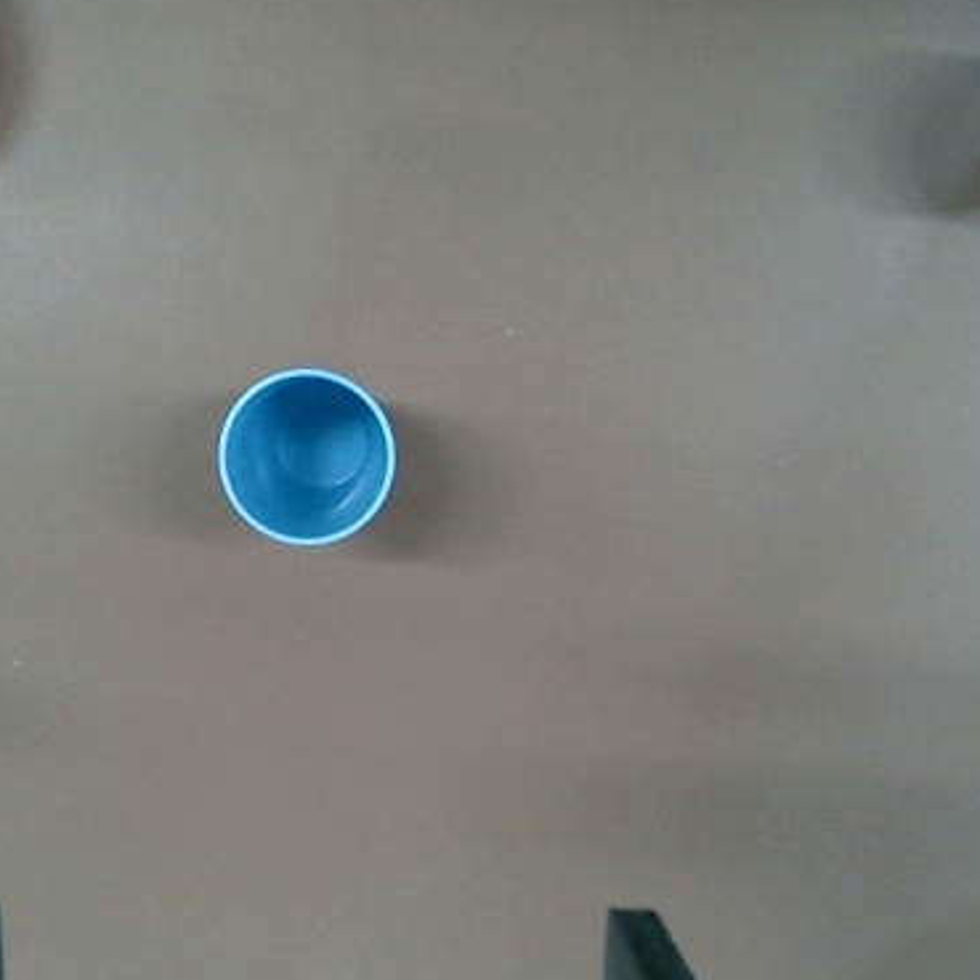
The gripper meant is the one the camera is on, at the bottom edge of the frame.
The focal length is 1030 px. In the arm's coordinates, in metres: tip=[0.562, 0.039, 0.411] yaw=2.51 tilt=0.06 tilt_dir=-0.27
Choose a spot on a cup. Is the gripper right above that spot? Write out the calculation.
Cup: pixel (306, 436)
Where the gripper would land: (399, 563)
Error right in the image ≈ -0.049 m
Error up in the image ≈ 0.071 m
Image right, in the arm's axes = (cos(yaw), sin(yaw)) = (cos(2.51), sin(2.51)) = (-0.807, 0.590)
Image up, in the arm's axes = (-sin(yaw), cos(yaw)) = (-0.590, -0.807)
Move = error right × image right + error up × image up = -0.049 × (-0.807, 0.590) + 0.071 × (-0.590, -0.807) = (-0.002, -0.086) m
Target = tip + move = (0.562, 0.039) + (-0.002, -0.086) = (0.560, -0.047) m
Distance to move = √((-0.002)² + (-0.086)²) = 0.086 m
Lined up (within 0.02 m)? 0.086 ≥ 0.02, so no
